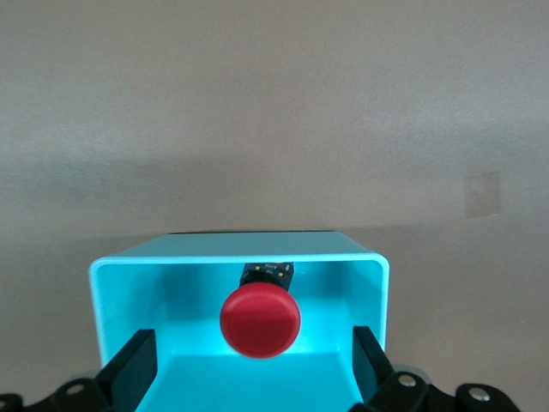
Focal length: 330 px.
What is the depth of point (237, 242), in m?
0.193
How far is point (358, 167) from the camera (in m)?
0.220
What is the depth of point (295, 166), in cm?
21.9
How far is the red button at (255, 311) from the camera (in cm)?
14.6
